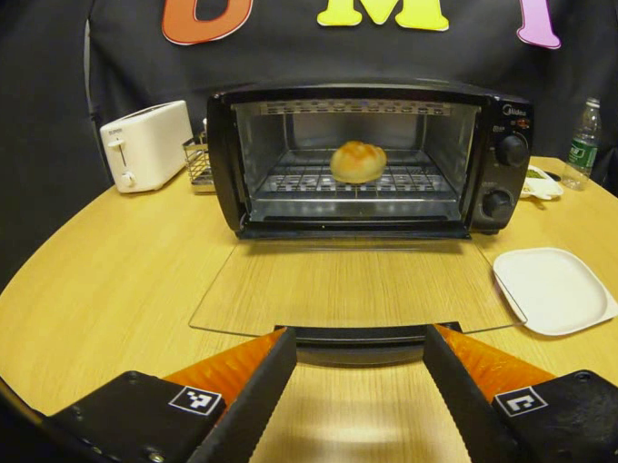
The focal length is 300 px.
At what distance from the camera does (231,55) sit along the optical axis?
1.898 feet

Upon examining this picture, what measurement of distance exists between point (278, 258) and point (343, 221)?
8.7cm

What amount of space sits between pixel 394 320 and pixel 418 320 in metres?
0.021

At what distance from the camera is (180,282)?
0.990 feet

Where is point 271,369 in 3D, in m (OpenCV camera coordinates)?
(-0.019, 0.068, 0.113)

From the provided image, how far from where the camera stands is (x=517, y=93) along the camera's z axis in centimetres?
53.7

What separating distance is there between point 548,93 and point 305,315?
34.56 inches

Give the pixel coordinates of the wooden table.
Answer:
[87,303]

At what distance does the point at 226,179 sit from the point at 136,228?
22.0 centimetres

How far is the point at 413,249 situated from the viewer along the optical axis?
314 millimetres

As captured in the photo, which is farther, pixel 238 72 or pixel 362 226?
pixel 238 72

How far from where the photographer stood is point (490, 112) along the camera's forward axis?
208 mm

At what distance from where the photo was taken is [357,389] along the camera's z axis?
184mm

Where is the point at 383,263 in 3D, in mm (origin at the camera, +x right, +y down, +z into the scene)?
(79, 40, 300)

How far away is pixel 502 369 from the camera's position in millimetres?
85

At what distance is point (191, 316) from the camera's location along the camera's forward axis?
0.853 feet

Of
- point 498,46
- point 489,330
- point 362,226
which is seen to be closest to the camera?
point 489,330

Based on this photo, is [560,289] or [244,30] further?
[244,30]
